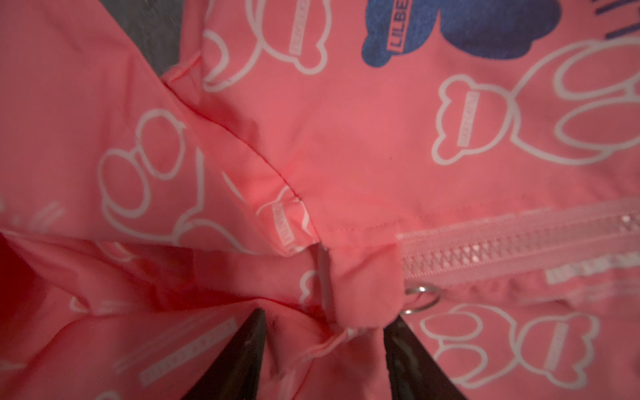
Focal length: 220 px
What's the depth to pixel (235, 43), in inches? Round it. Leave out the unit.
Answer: 3
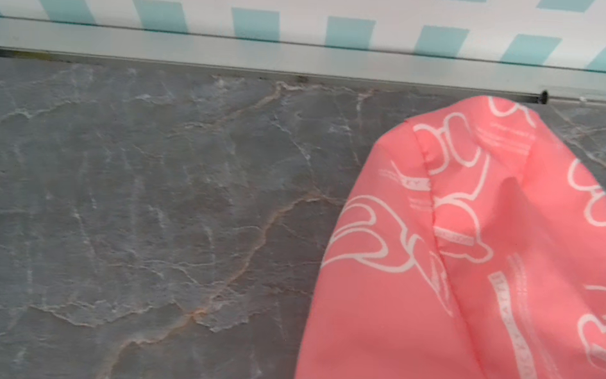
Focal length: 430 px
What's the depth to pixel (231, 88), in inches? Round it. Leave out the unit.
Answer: 10
